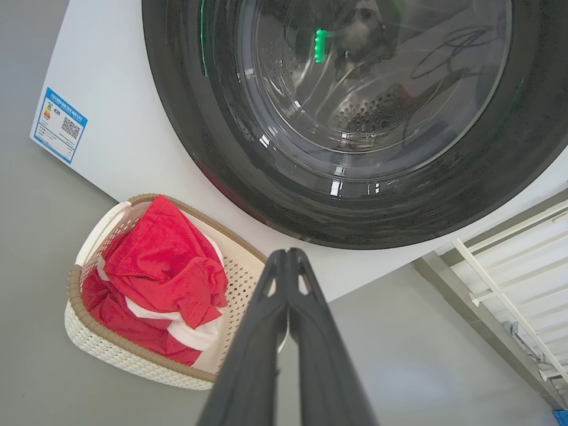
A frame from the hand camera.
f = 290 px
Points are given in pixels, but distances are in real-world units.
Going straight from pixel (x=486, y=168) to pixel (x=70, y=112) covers 532 mm.
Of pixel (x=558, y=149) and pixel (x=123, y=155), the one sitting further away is pixel (x=123, y=155).
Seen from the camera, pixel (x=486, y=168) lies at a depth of 317 mm.
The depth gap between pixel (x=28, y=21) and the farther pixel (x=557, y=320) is 842 mm.
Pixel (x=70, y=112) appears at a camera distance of 389 mm.
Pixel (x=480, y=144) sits 311 mm from the camera.
